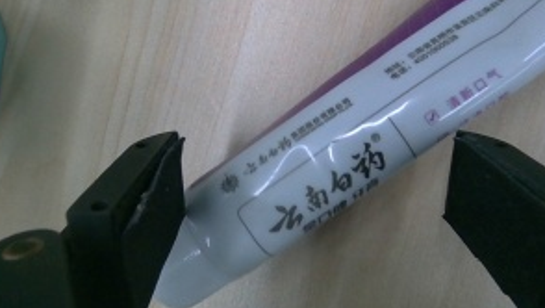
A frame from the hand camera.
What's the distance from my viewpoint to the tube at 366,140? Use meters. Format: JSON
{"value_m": 0.099}

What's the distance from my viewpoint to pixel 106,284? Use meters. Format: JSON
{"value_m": 0.068}

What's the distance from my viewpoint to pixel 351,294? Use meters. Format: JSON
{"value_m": 0.131}

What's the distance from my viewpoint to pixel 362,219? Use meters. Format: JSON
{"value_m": 0.130}

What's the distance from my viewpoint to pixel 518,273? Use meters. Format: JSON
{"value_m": 0.074}

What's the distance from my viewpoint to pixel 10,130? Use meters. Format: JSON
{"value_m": 0.144}

